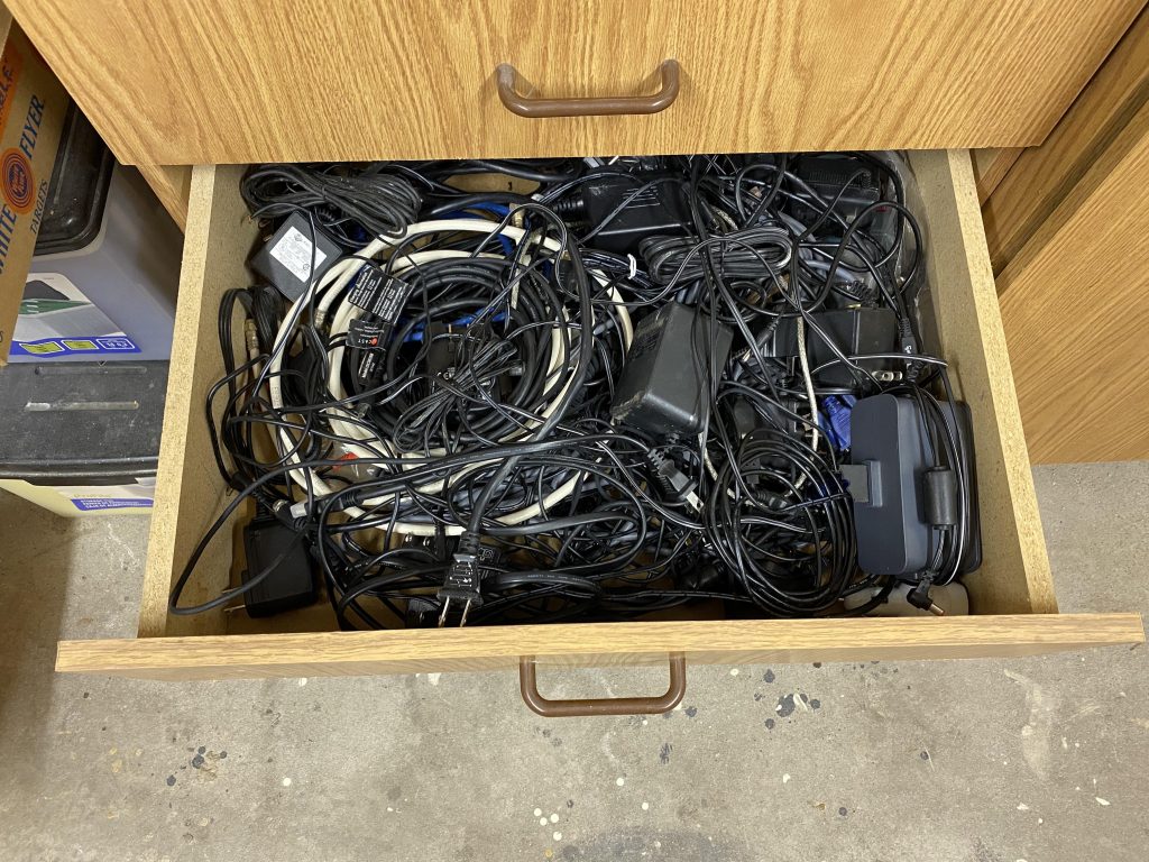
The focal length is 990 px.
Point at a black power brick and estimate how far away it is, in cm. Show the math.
Pixel: (907, 486)
Edges: (891, 394), (920, 571)
Size in the image = √((920 − 891)² + (571 − 394)²) = 179 px
True size ≈ 10.0 cm
Distance = focal length × true size / size in the image = 990 × 10.0 / 179 = 55.3 cm
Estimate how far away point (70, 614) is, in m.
0.804
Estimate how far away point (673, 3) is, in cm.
43.8
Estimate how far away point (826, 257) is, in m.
0.619
